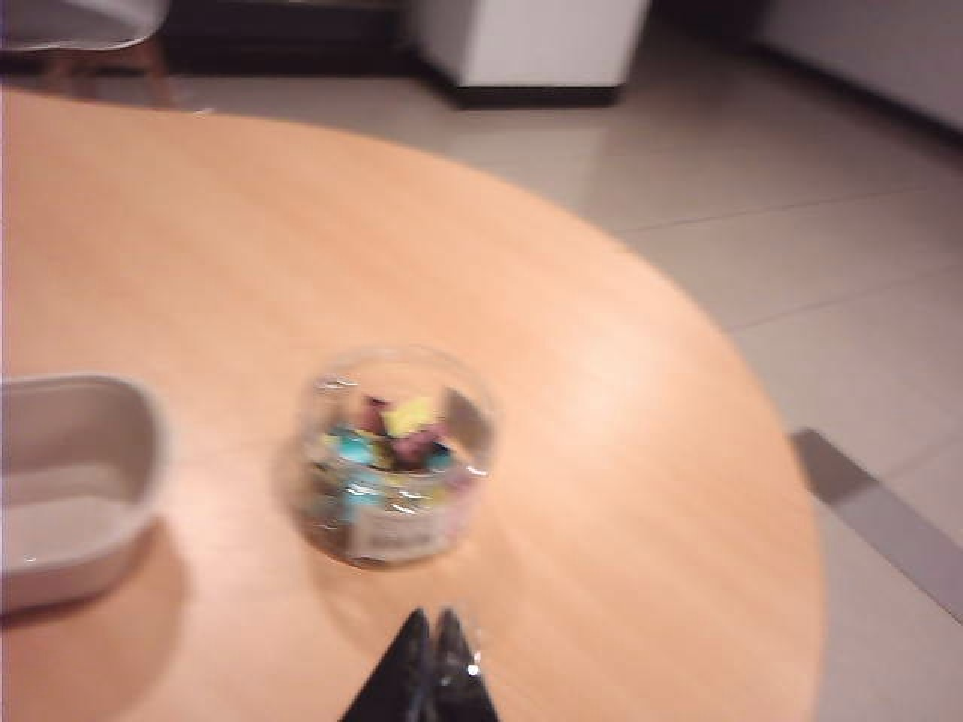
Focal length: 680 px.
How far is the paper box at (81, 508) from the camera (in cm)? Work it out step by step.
Actual size ≈ 10.5 cm
Edges: (80, 599), (84, 375)
Size in pixels = sqrt((84 - 80)^2 + (599 - 375)^2) = 224 px
Depth = focal length * actual size / size in pixels = 680 * 10.5 / 224 = 31.9 cm
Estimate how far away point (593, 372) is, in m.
0.492
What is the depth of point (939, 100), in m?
4.033
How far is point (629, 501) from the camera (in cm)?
39.9
